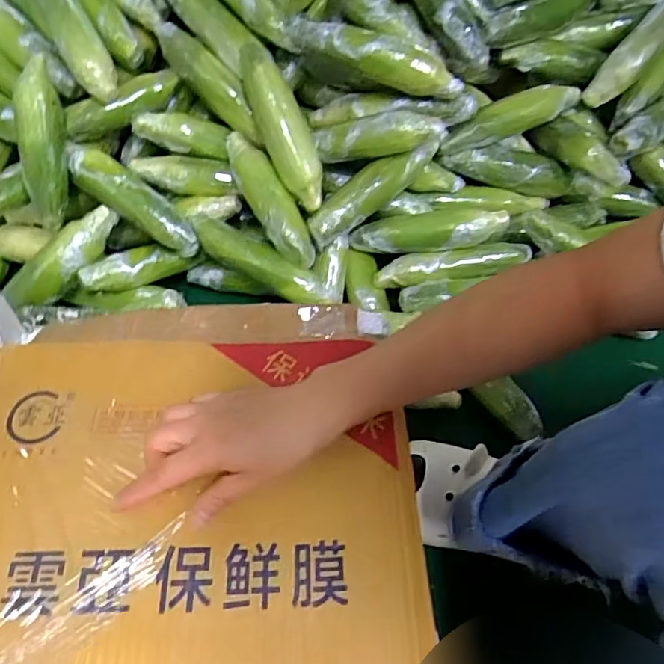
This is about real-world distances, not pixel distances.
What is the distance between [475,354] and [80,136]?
650 millimetres

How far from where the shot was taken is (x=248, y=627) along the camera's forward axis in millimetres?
353

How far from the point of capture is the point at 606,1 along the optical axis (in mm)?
848

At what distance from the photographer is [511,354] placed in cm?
39.8

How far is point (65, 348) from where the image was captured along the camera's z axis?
45.3 centimetres

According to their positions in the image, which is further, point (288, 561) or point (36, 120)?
point (36, 120)

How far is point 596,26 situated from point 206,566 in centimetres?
94.2

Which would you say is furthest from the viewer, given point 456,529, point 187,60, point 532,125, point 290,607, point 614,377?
point 532,125

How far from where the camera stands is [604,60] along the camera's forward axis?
0.846 m

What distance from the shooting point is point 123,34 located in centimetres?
77.4

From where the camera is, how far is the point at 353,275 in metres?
0.797

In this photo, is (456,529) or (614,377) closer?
(456,529)

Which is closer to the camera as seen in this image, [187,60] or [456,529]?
[456,529]

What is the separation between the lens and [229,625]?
13.91 inches

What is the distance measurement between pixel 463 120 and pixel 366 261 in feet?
0.774

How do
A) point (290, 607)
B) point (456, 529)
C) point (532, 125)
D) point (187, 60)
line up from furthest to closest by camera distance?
point (532, 125)
point (187, 60)
point (456, 529)
point (290, 607)

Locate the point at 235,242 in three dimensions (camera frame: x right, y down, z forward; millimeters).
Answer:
(-131, -122, 752)

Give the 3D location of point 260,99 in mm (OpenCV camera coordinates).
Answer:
(-93, -302, 715)

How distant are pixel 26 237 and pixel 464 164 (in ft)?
2.106

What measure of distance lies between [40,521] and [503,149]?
29.77 inches

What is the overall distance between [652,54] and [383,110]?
424mm

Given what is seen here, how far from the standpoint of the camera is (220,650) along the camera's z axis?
1.134 feet

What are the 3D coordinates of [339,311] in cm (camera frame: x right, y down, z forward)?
(0.7, -1.9, 50.5)
